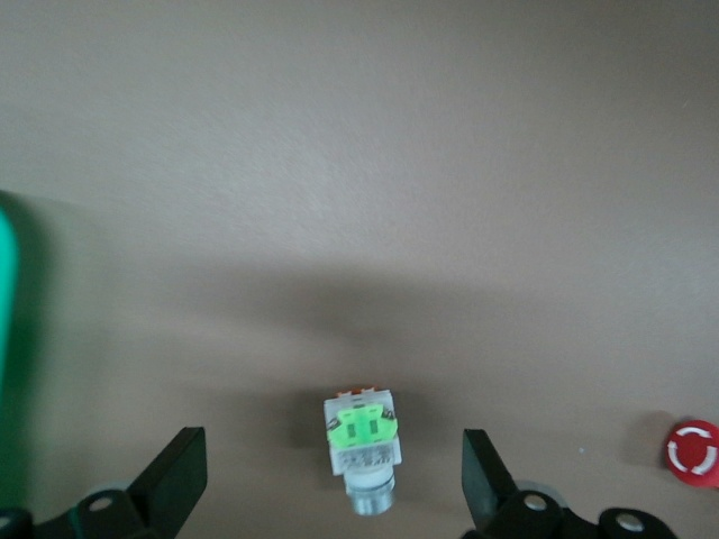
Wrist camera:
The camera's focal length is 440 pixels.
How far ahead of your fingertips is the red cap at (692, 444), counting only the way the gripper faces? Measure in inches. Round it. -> About 4 inches along the axis.
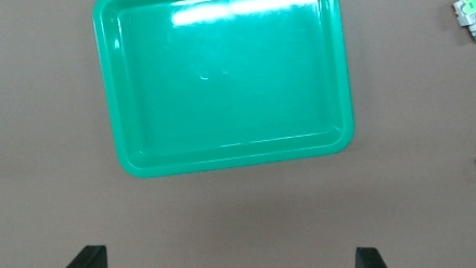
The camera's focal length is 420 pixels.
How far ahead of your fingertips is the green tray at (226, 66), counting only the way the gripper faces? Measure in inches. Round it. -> About 17 inches along the axis.
